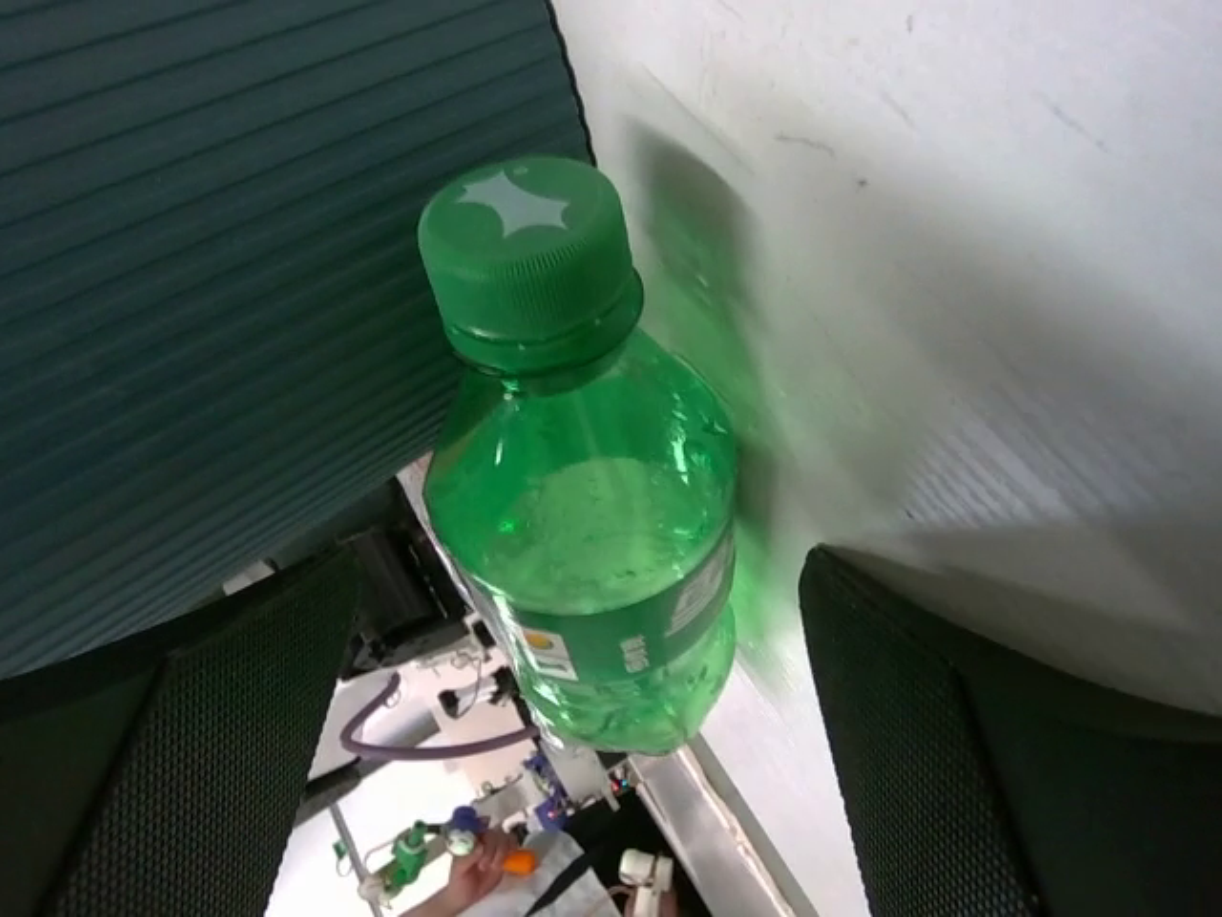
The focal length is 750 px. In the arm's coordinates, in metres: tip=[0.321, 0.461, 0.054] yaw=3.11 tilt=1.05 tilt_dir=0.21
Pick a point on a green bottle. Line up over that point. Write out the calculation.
Green bottle: at (579, 488)
Where the gripper would land: (733, 469)
Gap right in the picture ≈ 0.000 m
Gap up in the picture ≈ 0.028 m (as if seen from straight overhead; perspective puts the point's pixel below the landing spot)
Picture right, in the arm's axes = (cos(yaw), sin(yaw)) = (cos(3.11), sin(3.11)) = (-1.000, 0.032)
Picture up, in the arm's axes = (-sin(yaw), cos(yaw)) = (-0.032, -1.000)
Move = gap right × picture right + gap up × picture up = 0.000 × (-1.000, 0.032) + 0.028 × (-0.032, -1.000) = (-0.001, -0.028) m
Target = tip + move = (0.321, 0.461) + (-0.001, -0.028) = (0.320, 0.433) m
Distance to move = √((-0.001)² + (-0.028)²) = 0.028 m
Lined up already (within 0.02 m)? 0.028 ≥ 0.02, so no
